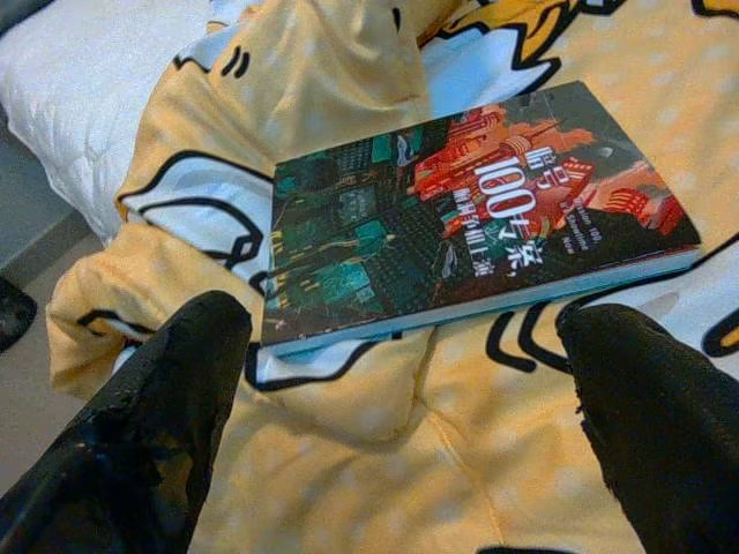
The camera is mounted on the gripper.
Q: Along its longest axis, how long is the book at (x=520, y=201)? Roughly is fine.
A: 194 mm.
